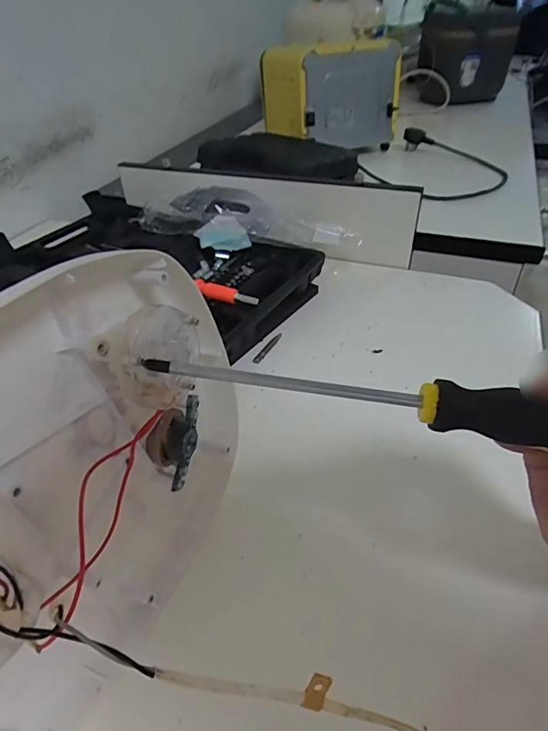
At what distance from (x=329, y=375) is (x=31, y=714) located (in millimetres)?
308

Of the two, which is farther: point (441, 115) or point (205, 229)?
point (441, 115)

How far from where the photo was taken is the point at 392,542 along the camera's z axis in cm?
29.0

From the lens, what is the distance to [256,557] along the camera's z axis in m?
0.28

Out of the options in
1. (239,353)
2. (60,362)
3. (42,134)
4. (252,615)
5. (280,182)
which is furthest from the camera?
(42,134)

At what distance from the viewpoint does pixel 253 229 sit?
1.699 feet

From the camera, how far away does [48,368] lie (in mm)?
206

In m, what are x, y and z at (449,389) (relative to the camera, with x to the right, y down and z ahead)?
(0.073, 0.010, 0.189)

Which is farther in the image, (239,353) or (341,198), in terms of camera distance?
(341,198)

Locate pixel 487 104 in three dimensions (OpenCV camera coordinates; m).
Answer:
(0.551, -0.674, 1.169)

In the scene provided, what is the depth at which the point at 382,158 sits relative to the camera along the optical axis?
0.88 m

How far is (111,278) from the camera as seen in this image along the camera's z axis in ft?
0.74

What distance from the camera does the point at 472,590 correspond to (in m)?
0.27

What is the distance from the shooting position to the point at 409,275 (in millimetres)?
533

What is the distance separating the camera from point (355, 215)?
573 mm

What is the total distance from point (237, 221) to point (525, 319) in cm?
33.9

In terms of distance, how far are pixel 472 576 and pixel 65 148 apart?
80.1 cm

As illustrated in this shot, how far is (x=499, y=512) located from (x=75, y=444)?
0.26 m

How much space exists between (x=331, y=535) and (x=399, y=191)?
0.38 metres

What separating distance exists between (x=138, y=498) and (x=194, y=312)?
117 mm

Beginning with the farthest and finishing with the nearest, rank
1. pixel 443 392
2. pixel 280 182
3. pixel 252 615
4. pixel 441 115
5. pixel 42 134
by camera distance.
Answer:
pixel 441 115, pixel 42 134, pixel 280 182, pixel 252 615, pixel 443 392

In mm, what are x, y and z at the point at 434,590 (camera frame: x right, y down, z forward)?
(95, 133, 267)
